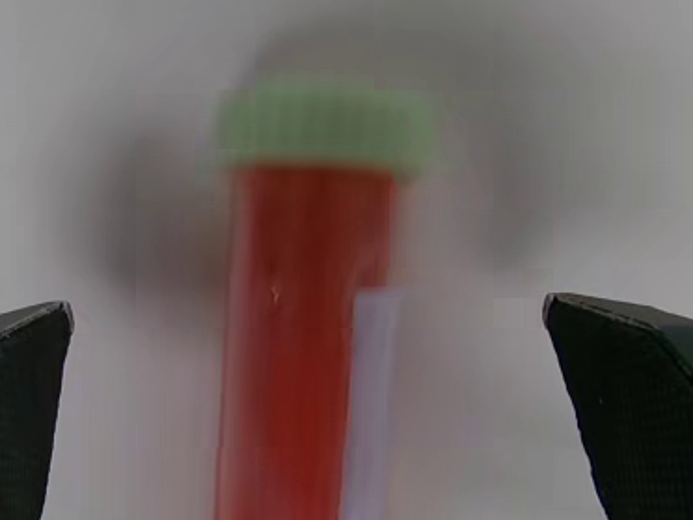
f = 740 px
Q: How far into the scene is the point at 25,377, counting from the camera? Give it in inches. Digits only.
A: 3.2
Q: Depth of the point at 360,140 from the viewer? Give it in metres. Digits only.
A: 0.109
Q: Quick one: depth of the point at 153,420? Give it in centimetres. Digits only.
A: 12.8
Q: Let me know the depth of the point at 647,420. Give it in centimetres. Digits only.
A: 8.3
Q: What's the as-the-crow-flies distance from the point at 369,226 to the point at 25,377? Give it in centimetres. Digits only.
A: 5.5
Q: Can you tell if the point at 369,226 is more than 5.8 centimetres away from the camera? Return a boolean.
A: True
